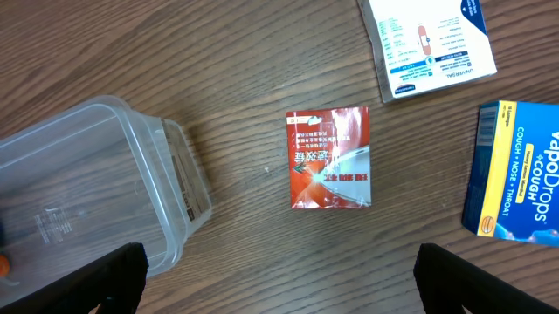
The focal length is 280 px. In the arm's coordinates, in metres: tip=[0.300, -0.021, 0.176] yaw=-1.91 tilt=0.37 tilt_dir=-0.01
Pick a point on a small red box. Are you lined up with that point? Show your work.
Small red box: pixel (327, 132)
Spot straight below the gripper: (299, 182)
Gap right in the picture ≈ 0.023 m
Gap up in the picture ≈ 0.044 m
Picture right, in the arm's axes = (cos(yaw), sin(yaw)) = (cos(-1.91), sin(-1.91)) = (-0.333, -0.943)
Picture up, in the arm's axes = (-sin(yaw), cos(yaw)) = (0.943, -0.333)
Move = gap right × picture right + gap up × picture up = 0.023 × (-0.333, -0.943) + 0.044 × (0.943, -0.333) = (0.034, -0.036) m
Goal = tip + move = (0.300, -0.021) + (0.034, -0.036) = (0.334, -0.057) m
Distance to move = √(0.034² + (-0.036)²) = 0.050 m
Lined up (within 0.02 m)? 0.050 ≥ 0.02, so no
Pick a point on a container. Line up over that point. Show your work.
Container: pixel (103, 186)
Spot straight below the gripper: (299, 182)
Gap right in the picture ≈ -0.219 m
Gap up in the picture ≈ -0.016 m
Picture right, in the arm's axes = (cos(yaw), sin(yaw)) = (cos(-1.91), sin(-1.91)) = (-0.333, -0.943)
Picture up, in the arm's axes = (-sin(yaw), cos(yaw)) = (0.943, -0.333)
Move = gap right × picture right + gap up × picture up = -0.219 × (-0.333, -0.943) + (-0.016) × (0.943, -0.333) = (0.058, 0.212) m
Goal = tip + move = (0.300, -0.021) + (0.058, 0.212) = (0.358, 0.191) m
Distance to move = √(0.058² + 0.212²) = 0.220 m
Lined up already (within 0.02 m)? 0.220 ≥ 0.02, so no
